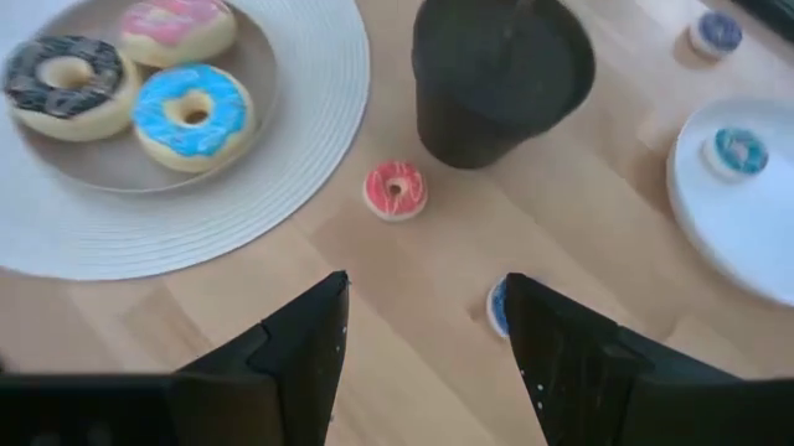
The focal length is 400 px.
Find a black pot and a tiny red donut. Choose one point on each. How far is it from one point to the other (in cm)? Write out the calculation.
Black pot: pixel (499, 76), depth ≈ 26.5 cm
Tiny red donut: pixel (396, 190), depth ≈ 31.4 cm
Gap across the image ≈ 9.9 cm
Depth gap = 31.4 - 26.5 = 4.9 cm
Total distance = √(gap across the image² + depth gap²) = √(9.9² + 4.9²) = 11.0 cm
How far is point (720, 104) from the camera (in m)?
0.36
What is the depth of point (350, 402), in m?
0.27
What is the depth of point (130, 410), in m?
0.04
